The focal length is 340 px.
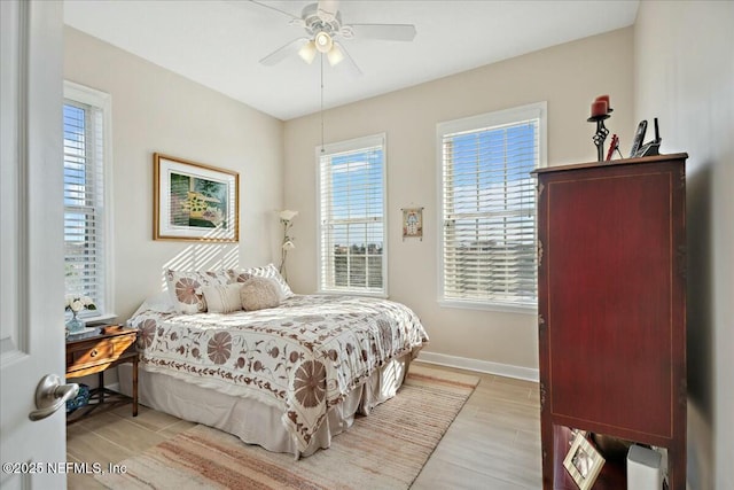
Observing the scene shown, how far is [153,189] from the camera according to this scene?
126 inches

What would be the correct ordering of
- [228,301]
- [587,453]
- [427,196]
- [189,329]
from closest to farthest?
[587,453] < [189,329] < [228,301] < [427,196]

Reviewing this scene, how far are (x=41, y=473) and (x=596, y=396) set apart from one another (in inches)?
69.0

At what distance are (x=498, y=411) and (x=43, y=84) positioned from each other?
2939 mm

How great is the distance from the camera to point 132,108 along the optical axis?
120 inches

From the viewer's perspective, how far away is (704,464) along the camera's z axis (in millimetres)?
1301

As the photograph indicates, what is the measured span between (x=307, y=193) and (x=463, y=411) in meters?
3.15

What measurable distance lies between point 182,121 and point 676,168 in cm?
387

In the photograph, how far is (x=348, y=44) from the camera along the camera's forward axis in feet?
9.80

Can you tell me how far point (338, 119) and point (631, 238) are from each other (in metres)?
3.57

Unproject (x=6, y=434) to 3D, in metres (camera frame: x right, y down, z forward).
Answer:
(-0.60, 0.32, 0.57)

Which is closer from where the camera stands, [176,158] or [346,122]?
[176,158]

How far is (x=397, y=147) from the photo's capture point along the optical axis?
3.86 m

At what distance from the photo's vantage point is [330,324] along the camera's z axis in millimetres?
2363

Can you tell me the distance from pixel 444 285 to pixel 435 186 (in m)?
1.05

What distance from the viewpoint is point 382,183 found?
3955mm

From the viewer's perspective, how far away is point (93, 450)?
6.78ft

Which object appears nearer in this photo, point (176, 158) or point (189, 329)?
point (189, 329)

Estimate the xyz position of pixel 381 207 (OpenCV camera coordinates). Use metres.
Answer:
(0.17, -0.44, 3.99)

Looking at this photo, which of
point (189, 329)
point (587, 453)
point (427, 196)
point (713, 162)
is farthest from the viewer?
point (427, 196)

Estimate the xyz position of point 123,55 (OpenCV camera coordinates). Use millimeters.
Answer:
(-2134, -1657, 2988)

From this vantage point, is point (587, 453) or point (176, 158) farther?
point (176, 158)

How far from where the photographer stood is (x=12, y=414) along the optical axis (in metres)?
0.59
